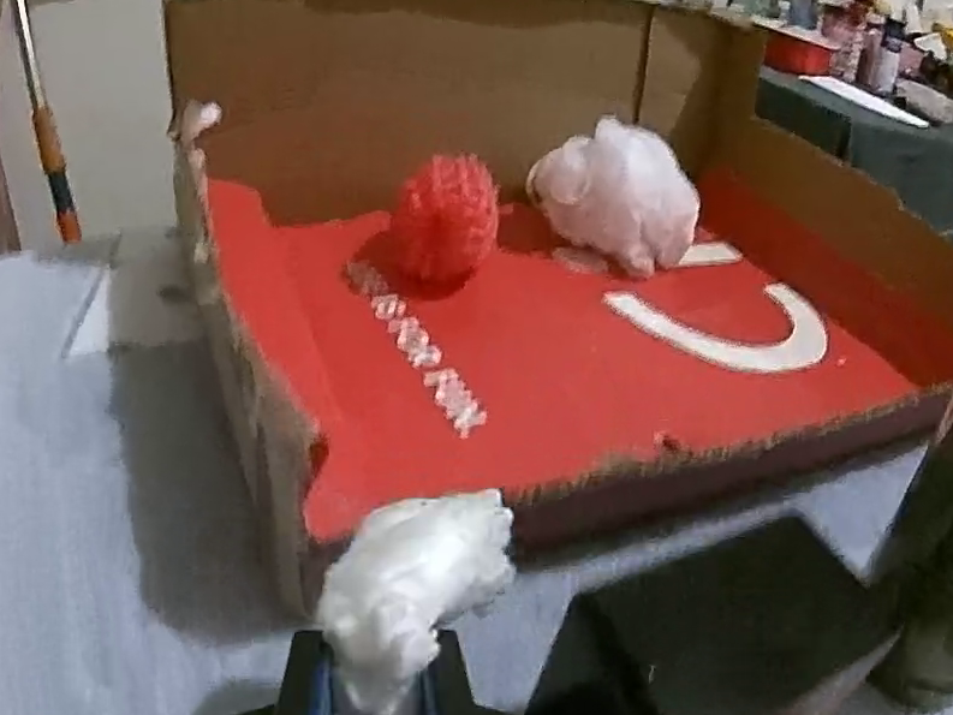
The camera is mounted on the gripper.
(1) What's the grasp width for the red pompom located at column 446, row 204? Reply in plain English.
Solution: 4.9 centimeters, roughly.
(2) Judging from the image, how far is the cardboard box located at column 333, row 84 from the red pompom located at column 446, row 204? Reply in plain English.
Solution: Roughly 10.8 centimeters.
